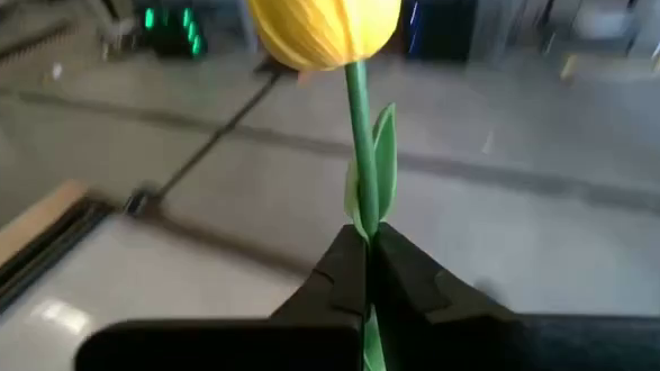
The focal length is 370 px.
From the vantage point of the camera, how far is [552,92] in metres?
2.312

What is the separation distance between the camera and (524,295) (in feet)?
4.446

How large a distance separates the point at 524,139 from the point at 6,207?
9.666ft

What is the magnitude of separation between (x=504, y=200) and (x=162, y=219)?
1.534 metres

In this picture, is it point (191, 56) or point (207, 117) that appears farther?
point (191, 56)

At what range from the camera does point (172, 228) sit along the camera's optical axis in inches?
25.20

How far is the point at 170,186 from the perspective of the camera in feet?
6.657

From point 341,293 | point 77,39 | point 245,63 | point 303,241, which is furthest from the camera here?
point 77,39

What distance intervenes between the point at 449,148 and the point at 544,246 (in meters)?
0.726

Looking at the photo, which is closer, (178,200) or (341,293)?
(341,293)

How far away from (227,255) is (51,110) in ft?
10.355

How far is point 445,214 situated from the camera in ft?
5.510

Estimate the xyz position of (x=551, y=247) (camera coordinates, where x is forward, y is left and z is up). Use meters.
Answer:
(1.492, -0.903, -0.254)

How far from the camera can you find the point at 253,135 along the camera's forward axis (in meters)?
2.311

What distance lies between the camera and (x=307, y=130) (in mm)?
2283

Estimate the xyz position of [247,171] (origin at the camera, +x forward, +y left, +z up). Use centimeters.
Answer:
(205.1, 46.7, 8.0)

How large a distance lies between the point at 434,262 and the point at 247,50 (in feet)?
11.681

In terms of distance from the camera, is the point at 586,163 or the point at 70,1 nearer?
the point at 586,163

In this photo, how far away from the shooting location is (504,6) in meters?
2.436

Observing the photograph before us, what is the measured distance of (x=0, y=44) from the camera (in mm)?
4016

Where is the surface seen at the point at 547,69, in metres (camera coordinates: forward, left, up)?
(2.520, -1.507, 0.809)

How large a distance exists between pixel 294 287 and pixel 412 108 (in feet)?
6.606

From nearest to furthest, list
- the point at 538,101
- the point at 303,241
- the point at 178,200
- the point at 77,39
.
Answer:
the point at 303,241, the point at 178,200, the point at 538,101, the point at 77,39
